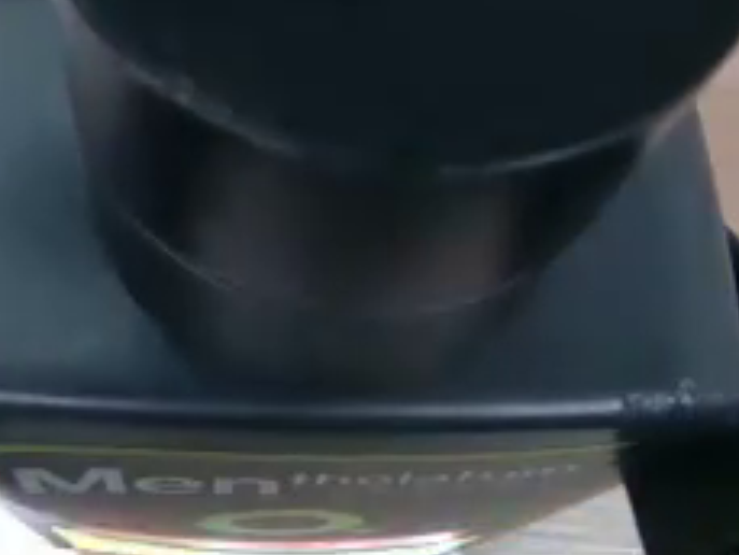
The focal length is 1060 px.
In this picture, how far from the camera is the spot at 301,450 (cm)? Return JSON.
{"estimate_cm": 7.9}
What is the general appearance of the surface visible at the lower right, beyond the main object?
A pale, light-toned surface
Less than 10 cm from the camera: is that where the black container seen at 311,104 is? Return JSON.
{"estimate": true}
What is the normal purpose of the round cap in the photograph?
It is normally used to close the container and protect its contents.
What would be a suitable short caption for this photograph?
Close-up of a Mentholatum product
